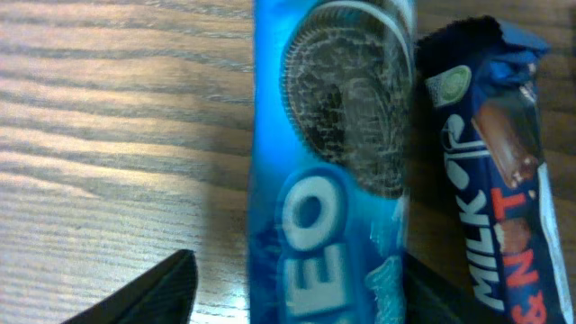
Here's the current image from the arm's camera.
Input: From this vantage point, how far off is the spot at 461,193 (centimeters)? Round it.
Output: Roughly 8 cm from the viewpoint.
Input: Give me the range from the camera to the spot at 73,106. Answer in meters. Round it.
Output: The spot at 73,106 sits about 0.11 m away.
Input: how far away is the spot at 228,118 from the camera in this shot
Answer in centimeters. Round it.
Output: I'd estimate 11 cm.
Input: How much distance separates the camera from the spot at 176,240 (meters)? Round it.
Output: The spot at 176,240 sits about 0.11 m away.
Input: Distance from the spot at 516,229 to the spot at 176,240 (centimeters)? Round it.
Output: That's roughly 11 cm.
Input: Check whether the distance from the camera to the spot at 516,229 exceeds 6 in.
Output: No
